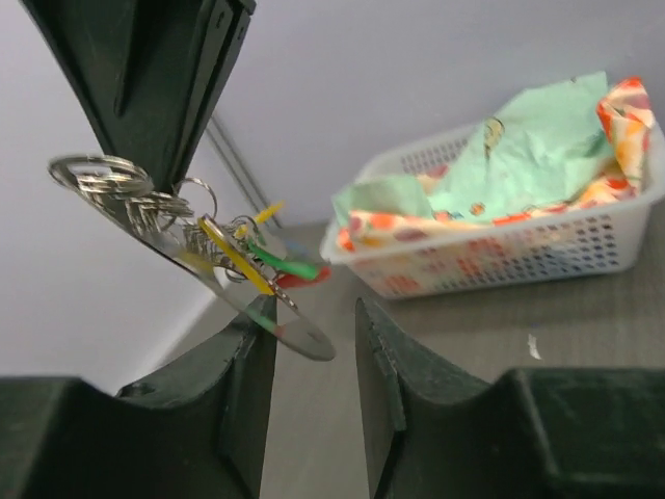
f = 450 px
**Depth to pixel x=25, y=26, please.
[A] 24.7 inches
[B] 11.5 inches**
A

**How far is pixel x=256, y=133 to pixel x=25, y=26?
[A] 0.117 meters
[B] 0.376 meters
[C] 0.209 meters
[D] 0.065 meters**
B

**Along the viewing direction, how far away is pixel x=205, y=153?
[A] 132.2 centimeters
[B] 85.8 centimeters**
B

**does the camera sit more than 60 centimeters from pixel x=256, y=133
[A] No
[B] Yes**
B

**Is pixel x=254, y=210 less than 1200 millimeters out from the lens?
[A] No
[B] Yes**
B

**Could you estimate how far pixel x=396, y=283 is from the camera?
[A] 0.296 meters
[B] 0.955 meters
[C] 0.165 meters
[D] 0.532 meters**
D

